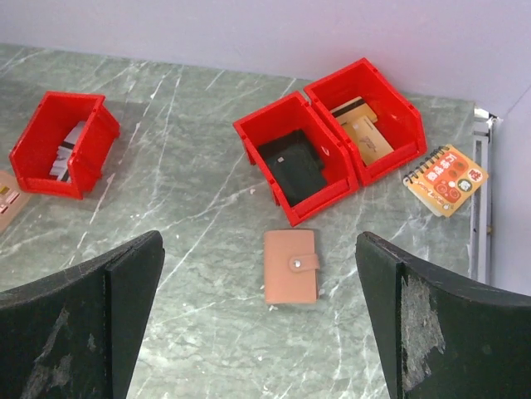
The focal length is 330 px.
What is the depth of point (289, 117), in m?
0.547
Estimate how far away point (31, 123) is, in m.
0.558
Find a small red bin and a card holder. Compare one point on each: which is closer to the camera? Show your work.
Small red bin: pixel (60, 111), depth ≈ 60.2 cm
Card holder: pixel (290, 257), depth ≈ 46.9 cm
Compare the depths: 46.9 < 60.2
Closer to the camera: card holder
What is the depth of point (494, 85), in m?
0.522
